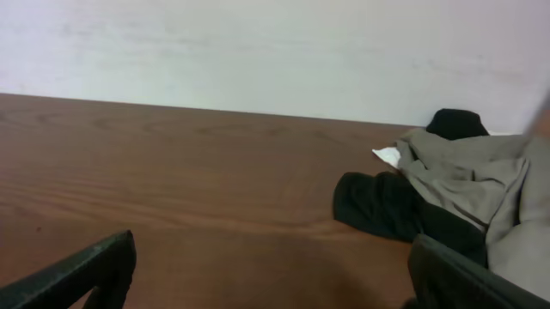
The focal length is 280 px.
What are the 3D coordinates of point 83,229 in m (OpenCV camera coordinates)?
(-0.206, 0.083, 0.302)

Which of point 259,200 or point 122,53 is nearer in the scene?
point 259,200

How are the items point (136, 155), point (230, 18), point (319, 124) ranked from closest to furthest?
point (136, 155)
point (230, 18)
point (319, 124)

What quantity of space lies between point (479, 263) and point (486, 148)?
267 mm

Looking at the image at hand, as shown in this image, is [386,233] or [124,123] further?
[124,123]

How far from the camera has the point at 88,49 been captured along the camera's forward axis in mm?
549

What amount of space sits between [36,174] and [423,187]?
0.511 metres

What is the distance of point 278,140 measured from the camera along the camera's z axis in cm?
51.3

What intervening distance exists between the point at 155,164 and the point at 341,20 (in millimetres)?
408

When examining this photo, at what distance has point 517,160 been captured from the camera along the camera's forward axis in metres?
0.324

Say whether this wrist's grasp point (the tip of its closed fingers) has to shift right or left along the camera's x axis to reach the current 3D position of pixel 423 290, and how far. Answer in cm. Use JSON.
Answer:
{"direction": "right", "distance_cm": 4.8}

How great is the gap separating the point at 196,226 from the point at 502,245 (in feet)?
0.983

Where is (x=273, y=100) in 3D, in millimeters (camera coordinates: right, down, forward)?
(3, -111, 590)

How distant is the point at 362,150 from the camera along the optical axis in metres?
0.504

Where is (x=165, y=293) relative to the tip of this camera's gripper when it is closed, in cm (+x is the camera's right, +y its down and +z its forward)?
(-9.6, 9.1, 15.4)

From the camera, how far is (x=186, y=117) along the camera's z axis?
56.5 cm

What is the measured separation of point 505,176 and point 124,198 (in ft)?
1.471

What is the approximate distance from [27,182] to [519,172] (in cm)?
59.7

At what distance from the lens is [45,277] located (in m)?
0.062

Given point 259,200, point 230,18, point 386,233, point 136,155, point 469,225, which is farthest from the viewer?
point 230,18

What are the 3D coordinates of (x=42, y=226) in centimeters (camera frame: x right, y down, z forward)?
(-25.2, 8.0, 30.2)

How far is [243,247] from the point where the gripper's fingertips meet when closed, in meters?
0.218

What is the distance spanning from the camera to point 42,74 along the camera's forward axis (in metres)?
0.577

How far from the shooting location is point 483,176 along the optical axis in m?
0.315

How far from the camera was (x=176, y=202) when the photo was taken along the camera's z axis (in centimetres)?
35.1

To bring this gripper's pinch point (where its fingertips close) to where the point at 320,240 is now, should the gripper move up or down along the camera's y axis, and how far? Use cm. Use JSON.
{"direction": "down", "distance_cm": 6.5}

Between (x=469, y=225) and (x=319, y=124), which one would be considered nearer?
(x=469, y=225)
